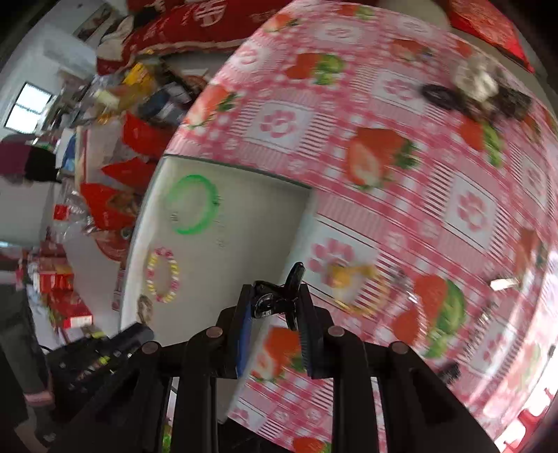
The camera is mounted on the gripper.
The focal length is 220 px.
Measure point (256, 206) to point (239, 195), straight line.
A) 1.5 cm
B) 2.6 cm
B
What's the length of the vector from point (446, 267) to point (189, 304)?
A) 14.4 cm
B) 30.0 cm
B
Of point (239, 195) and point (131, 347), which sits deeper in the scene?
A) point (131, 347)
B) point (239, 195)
B
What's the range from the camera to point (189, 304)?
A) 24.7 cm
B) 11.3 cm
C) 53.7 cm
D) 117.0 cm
A
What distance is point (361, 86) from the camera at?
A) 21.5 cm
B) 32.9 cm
A
